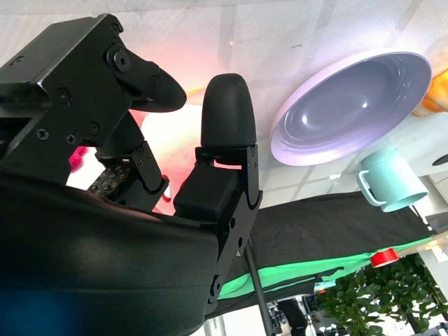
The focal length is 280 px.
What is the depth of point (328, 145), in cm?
40.0
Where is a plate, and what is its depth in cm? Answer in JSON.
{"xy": [350, 105], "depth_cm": 34.9}
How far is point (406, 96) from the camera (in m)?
0.331
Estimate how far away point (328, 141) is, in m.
0.397
